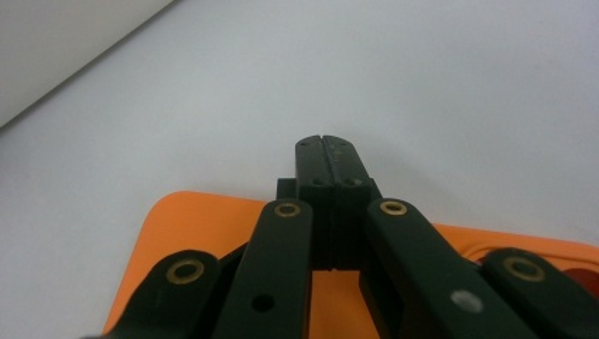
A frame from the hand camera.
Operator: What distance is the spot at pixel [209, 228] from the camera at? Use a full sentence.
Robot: The camera's distance to the spot at pixel [209, 228] comes out to 10.3 cm.
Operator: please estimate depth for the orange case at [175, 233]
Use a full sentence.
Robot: The orange case at [175, 233] has a depth from the camera of 10.5 cm.
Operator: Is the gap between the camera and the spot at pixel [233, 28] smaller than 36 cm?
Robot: yes
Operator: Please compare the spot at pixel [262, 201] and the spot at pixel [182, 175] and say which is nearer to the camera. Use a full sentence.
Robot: Of the spot at pixel [182, 175] and the spot at pixel [262, 201], the one nearer the lens is the spot at pixel [262, 201].
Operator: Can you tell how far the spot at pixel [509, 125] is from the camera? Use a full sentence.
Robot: Along the camera's viewing axis, the spot at pixel [509, 125] is 11.2 cm out.
